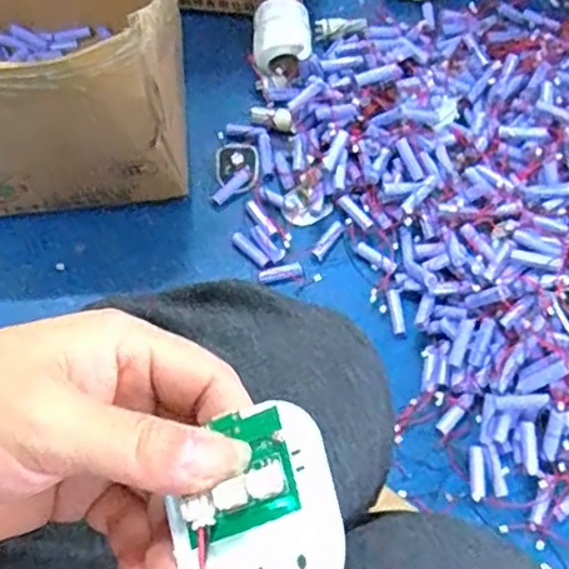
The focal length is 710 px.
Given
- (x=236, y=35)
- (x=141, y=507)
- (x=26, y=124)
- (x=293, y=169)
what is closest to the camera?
(x=141, y=507)

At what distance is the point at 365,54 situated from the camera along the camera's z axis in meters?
0.848

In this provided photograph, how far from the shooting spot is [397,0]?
3.176 feet

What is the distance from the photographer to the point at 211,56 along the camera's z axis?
0.930 metres

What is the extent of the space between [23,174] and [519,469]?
1.902ft

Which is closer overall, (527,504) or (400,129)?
(527,504)

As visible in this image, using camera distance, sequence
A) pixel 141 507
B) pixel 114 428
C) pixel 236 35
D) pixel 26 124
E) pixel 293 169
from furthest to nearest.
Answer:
pixel 236 35 > pixel 293 169 > pixel 26 124 > pixel 141 507 > pixel 114 428

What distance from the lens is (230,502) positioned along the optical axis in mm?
186

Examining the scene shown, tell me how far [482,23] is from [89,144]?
0.541 meters

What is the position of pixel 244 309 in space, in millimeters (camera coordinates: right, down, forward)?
(-18, 11, 323)

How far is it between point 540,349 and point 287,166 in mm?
348

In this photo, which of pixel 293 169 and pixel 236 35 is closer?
pixel 293 169

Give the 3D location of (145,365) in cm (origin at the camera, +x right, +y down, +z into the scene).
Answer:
(-4.1, 2.4, 20.7)

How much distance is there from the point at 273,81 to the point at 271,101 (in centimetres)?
2.6

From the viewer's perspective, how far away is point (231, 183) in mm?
840

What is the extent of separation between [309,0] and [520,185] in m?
0.382

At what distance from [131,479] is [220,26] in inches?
33.19

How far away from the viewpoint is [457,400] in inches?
28.89

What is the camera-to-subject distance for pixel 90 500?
228mm

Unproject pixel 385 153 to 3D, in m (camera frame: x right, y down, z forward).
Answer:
(0.116, -0.151, 0.808)

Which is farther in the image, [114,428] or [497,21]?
[497,21]

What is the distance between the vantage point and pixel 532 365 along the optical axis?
0.705 meters

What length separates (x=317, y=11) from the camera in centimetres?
93.0
